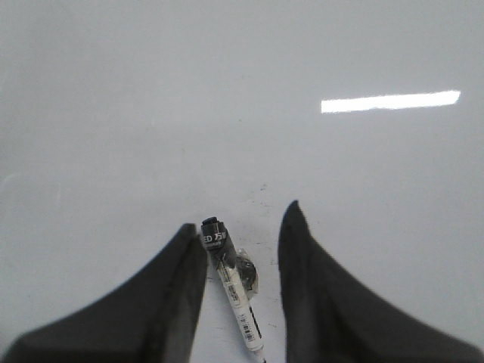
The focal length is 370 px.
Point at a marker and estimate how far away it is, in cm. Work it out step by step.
Location: (217, 243)
Opposite edges: (207, 219), (262, 349)
Size in pixels = √((262 - 207)² + (349 - 219)²) = 141 px
Real size ≈ 12.4 cm
Distance from the camera = focal length · real size / size in pixels = 370 · 12.4 / 141 = 32.5 cm
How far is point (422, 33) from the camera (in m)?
0.285
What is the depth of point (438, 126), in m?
0.292
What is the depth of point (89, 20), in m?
0.319
